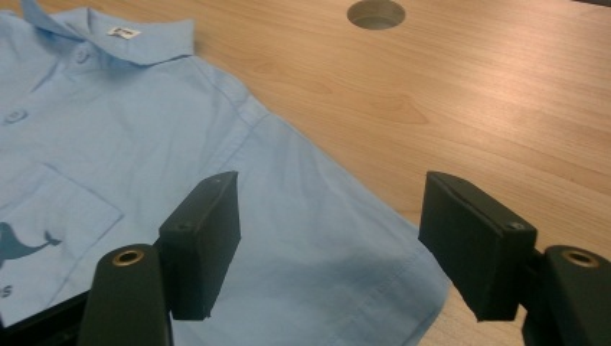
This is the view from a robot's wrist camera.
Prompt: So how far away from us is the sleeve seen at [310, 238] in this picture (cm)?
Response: 16.1 cm

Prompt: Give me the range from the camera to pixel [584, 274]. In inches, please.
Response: 2.3 in

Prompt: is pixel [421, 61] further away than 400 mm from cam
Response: no

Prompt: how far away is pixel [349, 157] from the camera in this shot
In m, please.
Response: 0.188 m

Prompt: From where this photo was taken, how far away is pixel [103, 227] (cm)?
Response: 17.2 cm

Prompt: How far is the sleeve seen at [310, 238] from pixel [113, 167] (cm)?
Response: 13.0 cm

